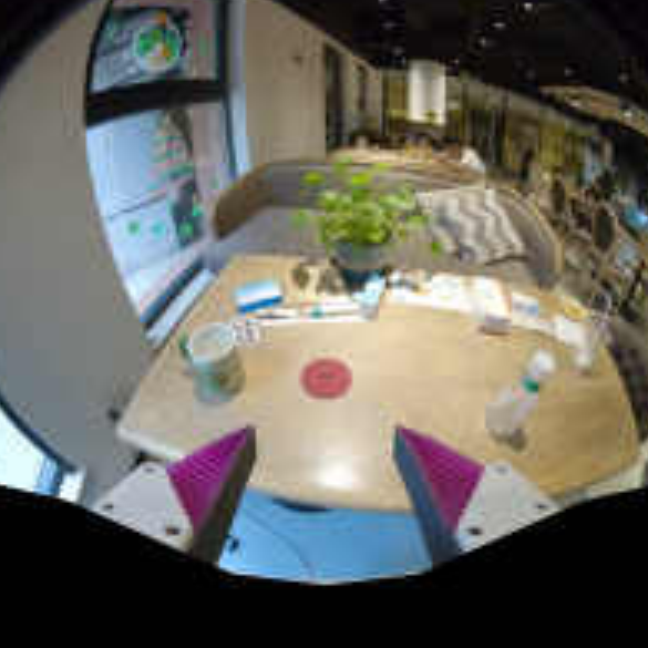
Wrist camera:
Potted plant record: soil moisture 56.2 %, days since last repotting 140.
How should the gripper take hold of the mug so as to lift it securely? Gently by its handle or sides, keeping it upright.
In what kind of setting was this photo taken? It was taken indoors, in a seating area resembling a café or restaurant, with a sofa and several tables.
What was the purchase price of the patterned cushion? The photo cannot show its price.
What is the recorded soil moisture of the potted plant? 56.2 %
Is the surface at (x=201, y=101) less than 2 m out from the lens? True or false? true
